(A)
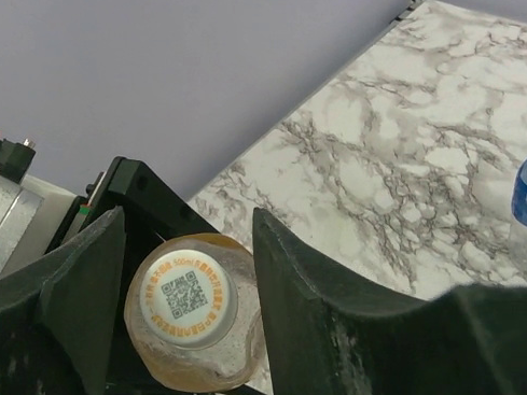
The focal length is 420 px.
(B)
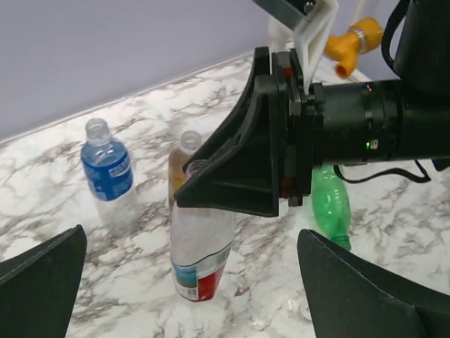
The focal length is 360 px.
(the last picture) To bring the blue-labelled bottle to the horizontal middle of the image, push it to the right.
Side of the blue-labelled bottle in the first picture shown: right.
